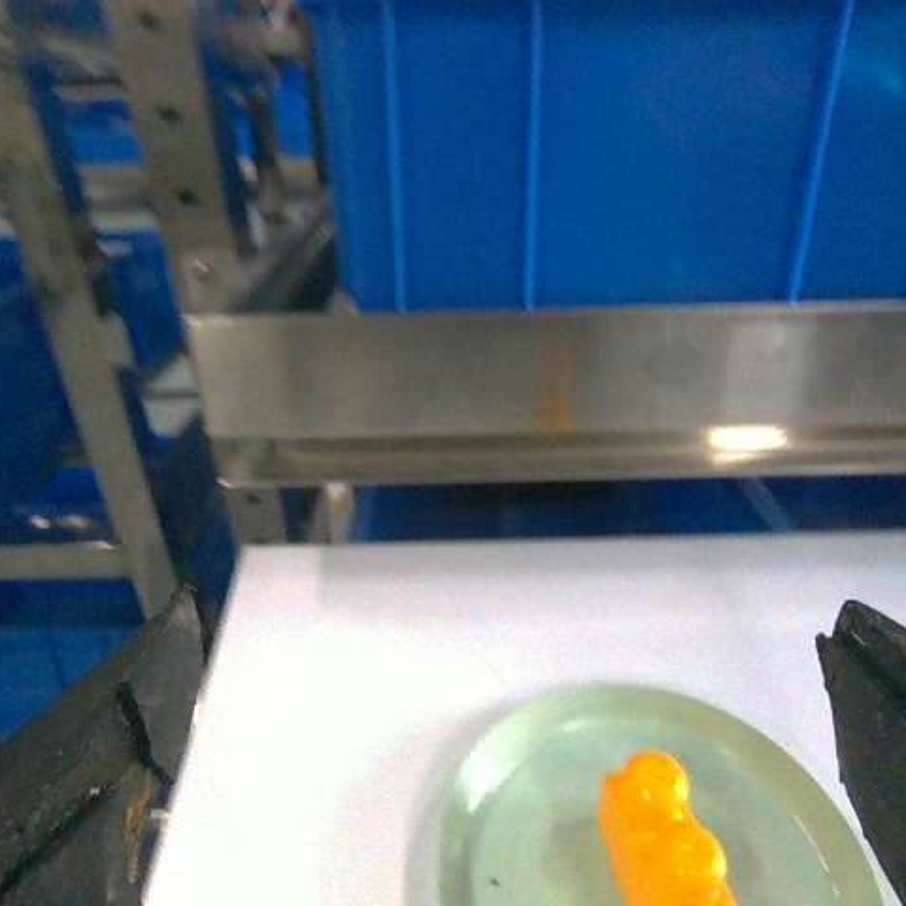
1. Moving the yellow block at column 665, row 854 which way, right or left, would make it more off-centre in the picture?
Right
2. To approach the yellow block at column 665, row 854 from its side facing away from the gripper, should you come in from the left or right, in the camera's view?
Right
